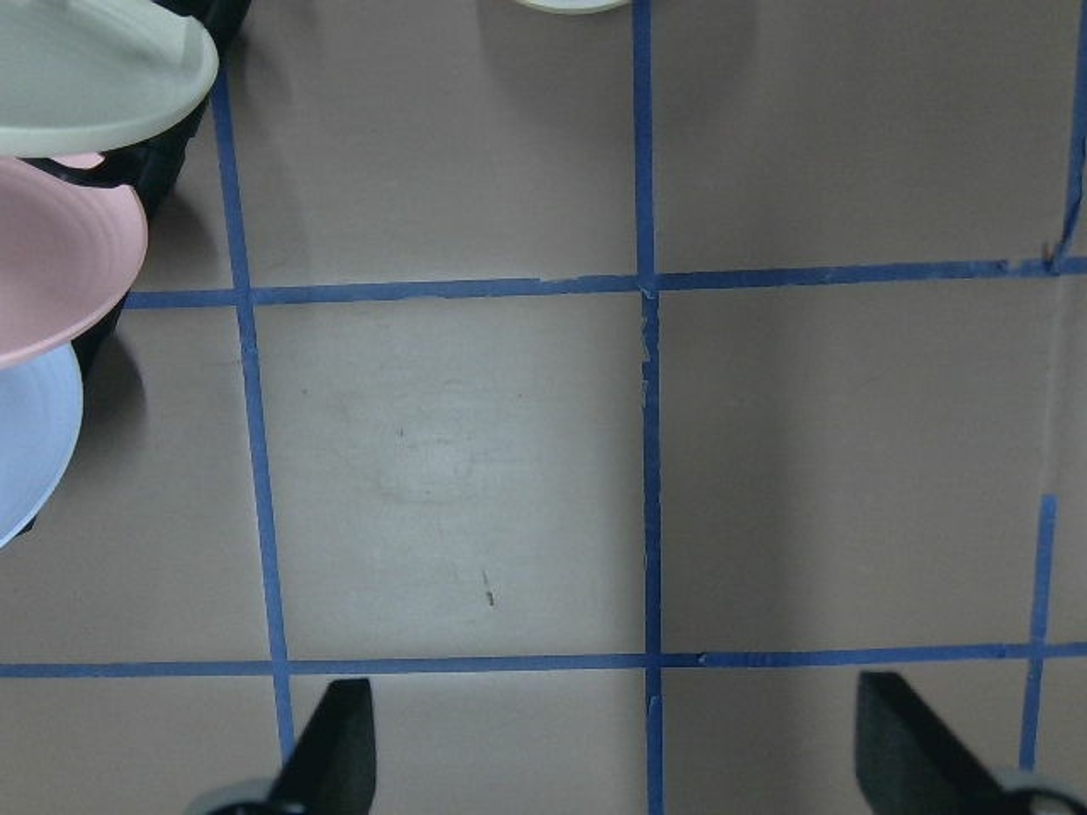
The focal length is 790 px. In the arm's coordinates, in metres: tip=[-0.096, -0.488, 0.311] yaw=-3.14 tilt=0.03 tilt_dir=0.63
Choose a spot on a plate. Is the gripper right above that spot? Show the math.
Plate: at (39, 389)
Going straight down, the gripper lands at: (583, 436)
Gap right in the picture: about -0.313 m
Gap up in the picture: about 0.038 m
Picture right, in the arm's axes = (cos(yaw), sin(yaw)) = (cos(-3.14), sin(-3.14)) = (-1.000, -0.002)
Picture up, in the arm's axes = (-sin(yaw), cos(yaw)) = (0.002, -1.000)
Move = gap right * picture right + gap up * picture up = -0.313 * (-1.000, -0.002) + 0.038 * (0.002, -1.000) = (0.313, -0.037) m
New position = tip + move = (-0.096, -0.488) + (0.313, -0.037) = (0.217, -0.525) m
Length of the move = sqrt(0.313^2 + (-0.037)^2) = 0.315 m
Lined up (within 0.02 m)? 0.315 >= 0.02, so no
